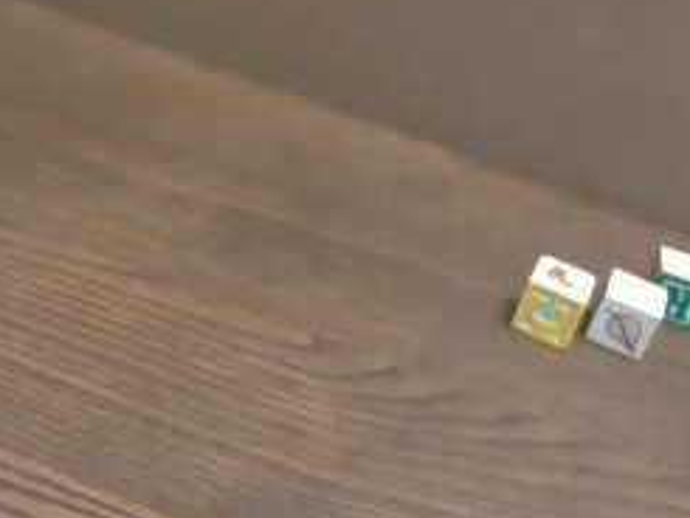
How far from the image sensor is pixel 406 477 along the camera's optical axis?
0.352m

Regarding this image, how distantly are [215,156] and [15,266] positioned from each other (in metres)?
0.158

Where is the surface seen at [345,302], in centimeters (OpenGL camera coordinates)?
(0.1, -2.1, -44.1)

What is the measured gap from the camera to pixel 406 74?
63.9cm

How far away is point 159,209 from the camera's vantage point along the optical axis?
1.538 ft

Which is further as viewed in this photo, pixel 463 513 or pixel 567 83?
pixel 567 83

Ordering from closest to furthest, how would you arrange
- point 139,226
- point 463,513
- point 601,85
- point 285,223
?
point 463,513
point 139,226
point 285,223
point 601,85

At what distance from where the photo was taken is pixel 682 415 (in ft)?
1.414

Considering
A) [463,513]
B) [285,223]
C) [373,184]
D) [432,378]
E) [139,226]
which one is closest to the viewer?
[463,513]

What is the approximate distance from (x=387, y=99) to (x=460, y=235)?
0.538ft

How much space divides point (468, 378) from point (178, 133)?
0.782 feet

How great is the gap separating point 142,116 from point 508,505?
0.326 metres

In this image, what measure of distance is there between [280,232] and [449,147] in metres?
0.216

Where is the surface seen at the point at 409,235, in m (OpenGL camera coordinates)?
(0.037, 0.014, -0.512)

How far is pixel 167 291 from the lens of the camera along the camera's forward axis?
41.3 cm

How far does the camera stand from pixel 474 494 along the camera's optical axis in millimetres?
353

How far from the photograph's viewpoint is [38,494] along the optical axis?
304mm

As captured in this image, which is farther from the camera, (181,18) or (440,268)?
(181,18)

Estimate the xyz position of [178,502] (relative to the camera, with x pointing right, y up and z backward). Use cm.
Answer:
(-5.6, -8.2, -31.5)

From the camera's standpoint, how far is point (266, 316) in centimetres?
41.5

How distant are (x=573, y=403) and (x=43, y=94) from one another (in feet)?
1.145

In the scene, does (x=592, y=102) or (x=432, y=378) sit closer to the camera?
(x=432, y=378)

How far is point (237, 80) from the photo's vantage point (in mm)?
636
